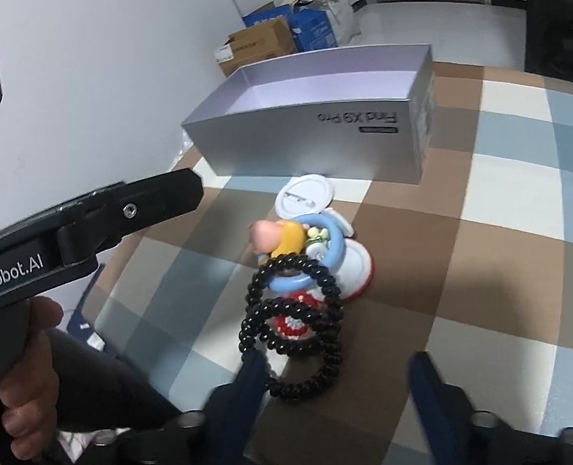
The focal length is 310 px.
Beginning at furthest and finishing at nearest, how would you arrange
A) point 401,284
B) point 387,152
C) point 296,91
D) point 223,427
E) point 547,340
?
point 296,91 → point 387,152 → point 401,284 → point 547,340 → point 223,427

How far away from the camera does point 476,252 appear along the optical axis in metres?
0.142

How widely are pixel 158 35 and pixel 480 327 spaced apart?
123.0 centimetres

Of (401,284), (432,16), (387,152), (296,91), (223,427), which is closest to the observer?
(223,427)

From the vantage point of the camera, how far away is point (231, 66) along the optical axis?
1074mm

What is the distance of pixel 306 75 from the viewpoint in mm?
261

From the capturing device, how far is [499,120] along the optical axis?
0.195m

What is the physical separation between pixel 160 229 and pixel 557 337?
0.970 ft

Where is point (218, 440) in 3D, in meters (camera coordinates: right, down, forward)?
(-0.019, 0.050, 0.065)

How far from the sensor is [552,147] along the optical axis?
0.160 metres

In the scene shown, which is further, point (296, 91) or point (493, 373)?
point (296, 91)

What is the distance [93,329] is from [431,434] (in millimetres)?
279

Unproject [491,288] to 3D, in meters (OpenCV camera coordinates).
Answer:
(0.098, 0.025, 0.127)

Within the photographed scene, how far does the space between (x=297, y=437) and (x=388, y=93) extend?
255mm

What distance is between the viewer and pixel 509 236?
0.139 m

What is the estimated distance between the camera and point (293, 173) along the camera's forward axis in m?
0.235

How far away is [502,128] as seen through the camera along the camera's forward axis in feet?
0.619

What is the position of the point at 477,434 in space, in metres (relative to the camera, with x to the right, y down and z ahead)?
(0.046, 0.049, 0.055)

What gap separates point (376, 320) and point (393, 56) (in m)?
0.197

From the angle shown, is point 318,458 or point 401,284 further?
point 401,284

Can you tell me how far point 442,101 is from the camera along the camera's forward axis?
0.767ft

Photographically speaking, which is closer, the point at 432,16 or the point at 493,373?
the point at 493,373

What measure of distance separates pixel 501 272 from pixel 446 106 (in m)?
0.164
